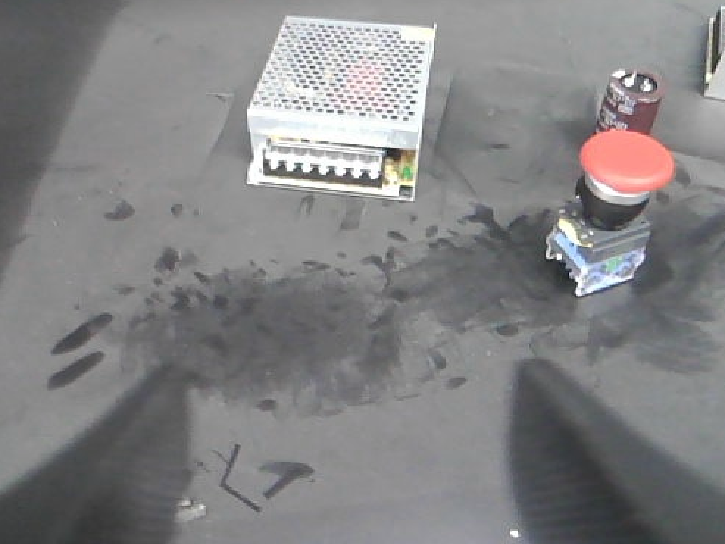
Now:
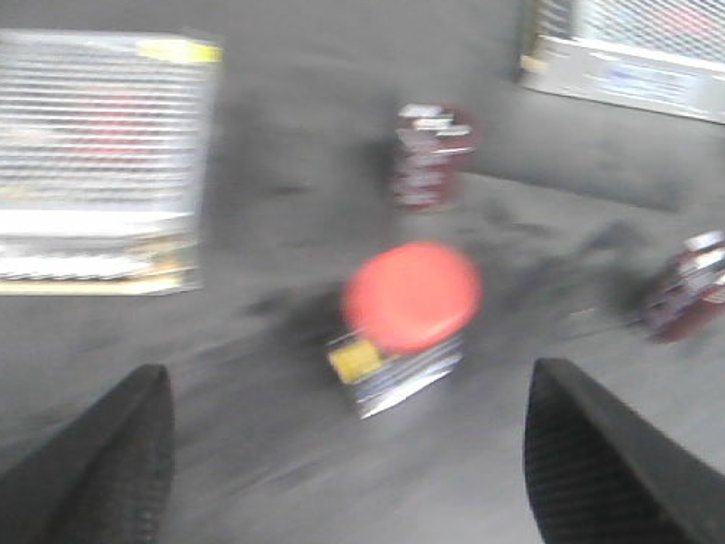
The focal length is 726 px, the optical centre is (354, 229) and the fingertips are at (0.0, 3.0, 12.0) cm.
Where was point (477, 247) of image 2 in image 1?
[664, 197]
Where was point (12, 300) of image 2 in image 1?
[298, 193]
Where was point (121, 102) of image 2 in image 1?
[370, 61]
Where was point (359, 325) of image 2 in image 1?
[588, 174]
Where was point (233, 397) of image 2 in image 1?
[457, 271]
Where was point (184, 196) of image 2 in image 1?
[415, 118]
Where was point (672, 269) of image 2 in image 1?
out of view
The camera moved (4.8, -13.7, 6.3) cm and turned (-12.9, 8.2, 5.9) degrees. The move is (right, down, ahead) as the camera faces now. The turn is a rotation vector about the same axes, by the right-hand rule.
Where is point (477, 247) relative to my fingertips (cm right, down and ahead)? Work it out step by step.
Match in image 1: (664, 197)
Lens distortion: small
Corrected for the turn = (664, 197) rotated by (12.9, -8.2, -5.9) degrees = (544, 8)
Parallax in y = 8 - 247 = -239 px
Pixels from centre = 8 - 229 = -221 px
Depth = (focal length · move down - pixels from centre · move ahead) / parallax = (726 · (-13.7) - (-221) · 6.3) / (-239) = (-9946.2 - (-1392.3)) / (-239) = -8553.9 / (-239) = 35.8 cm
Right of the camera = (x - centre x) · depth / focal length = (477 - 354) · 35.8 / 726 = 6.1 cm
Down from the camera = (y - centre y) · depth / focal length = (247 - 229) · 35.8 / 726 = 0.9 cm
Offset = (right, down, depth) - fingertips = (6.1, 0.9, 35.8) - (0.0, 3.0, 12.0) = (6.1, -2.1, 23.8) cm
Would closing now pinch that exact spot? no
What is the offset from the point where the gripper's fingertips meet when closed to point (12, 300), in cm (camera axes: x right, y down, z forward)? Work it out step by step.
Match in image 1: (298, 193)
Lens distortion: small
Corrected for the turn = (298, 193) rotated by (12.9, -8.2, -5.9) degrees = (175, 34)
Parallax in y = 34 - 300 = -266 px
Pixels from centre = 34 - 229 = -195 px
Depth = (focal length · move down - pixels from centre · move ahead) / parallax = (726 · (-13.7) - (-195) · 6.3) / (-266) = (-9946.2 - (-1228.5)) / (-266) = -8717.7 / (-266) = 32.8 cm
Right of the camera ≈ -15.3 cm
Down from the camera ≈ 3.2 cm
Offset = (right, down, depth) - fingertips = (-15.3, 3.2, 32.8) - (0.0, 3.0, 12.0) = (-15.3, 0.2, 20.8) cm
Would closing now pinch that exact spot? no
